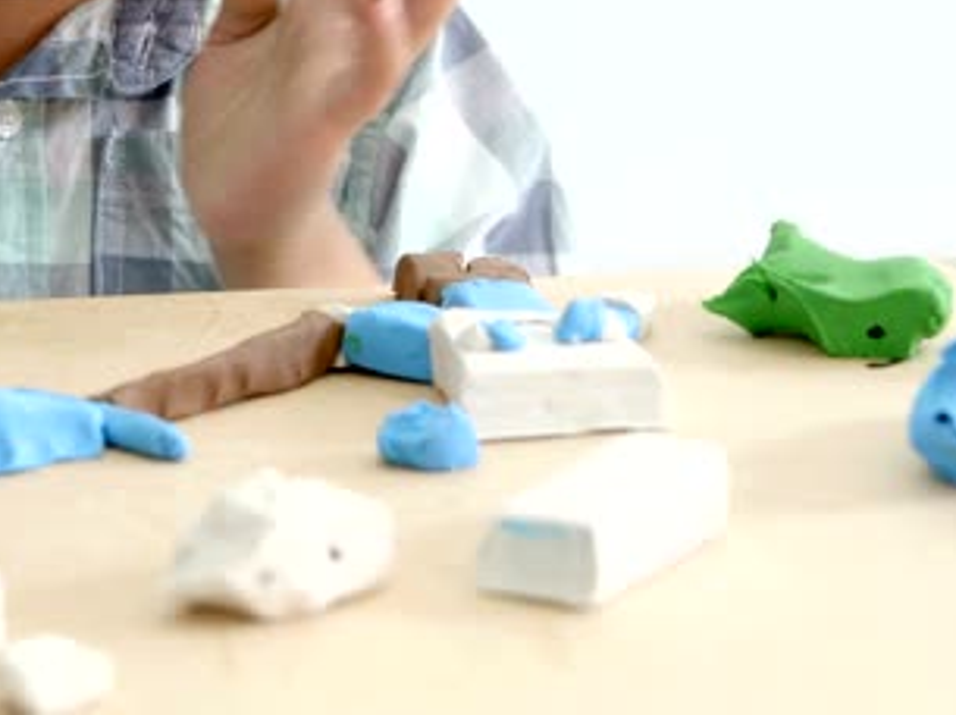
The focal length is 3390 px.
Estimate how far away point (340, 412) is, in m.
0.906
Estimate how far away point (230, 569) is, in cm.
76.2
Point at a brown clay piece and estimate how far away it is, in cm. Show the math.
Position in the image: (239, 371)
Edges: (105, 399), (340, 337)
Apparent size = √((340 − 105)² + (399 − 337)²) = 243 px
Actual size ≈ 6.6 cm
Distance from the camera = focal length × actual size ÷ apparent size = 3390 × 6.6 ÷ 243 = 92.1 cm
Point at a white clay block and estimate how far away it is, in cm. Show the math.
Position in the image: (609, 522)
Edges: (478, 578), (728, 465)
Apparent size = √((728 − 478)² + (578 − 465)²) = 274 px
Actual size ≈ 6.4 cm
Distance from the camera = focal length × actual size ÷ apparent size = 3390 × 6.4 ÷ 274 = 79.2 cm
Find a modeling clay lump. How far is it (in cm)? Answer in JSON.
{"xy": [26, 431], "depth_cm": 85.9}
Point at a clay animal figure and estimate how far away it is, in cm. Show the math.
Position in the image: (838, 299)
Edges: (709, 299), (948, 312)
Apparent size = √((948 − 709)² + (312 − 299)²) = 239 px
Actual size ≈ 6.7 cm
Distance from the camera = focal length × actual size ÷ apparent size = 3390 × 6.7 ÷ 239 = 95.0 cm
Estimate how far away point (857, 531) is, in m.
0.821
